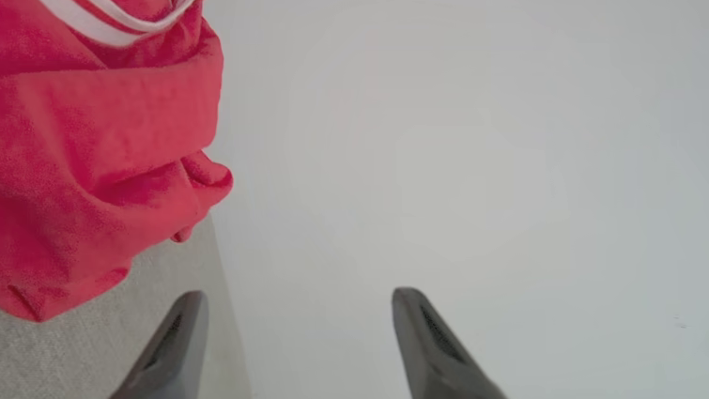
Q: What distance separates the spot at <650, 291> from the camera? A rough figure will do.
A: 0.67 m
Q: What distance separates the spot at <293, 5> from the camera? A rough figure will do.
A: 0.51 m
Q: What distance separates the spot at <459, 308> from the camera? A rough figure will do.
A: 0.69 m
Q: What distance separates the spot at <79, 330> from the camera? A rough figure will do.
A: 0.20 m
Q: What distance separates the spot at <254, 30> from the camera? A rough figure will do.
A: 0.53 m
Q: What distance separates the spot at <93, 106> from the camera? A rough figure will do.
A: 0.13 m
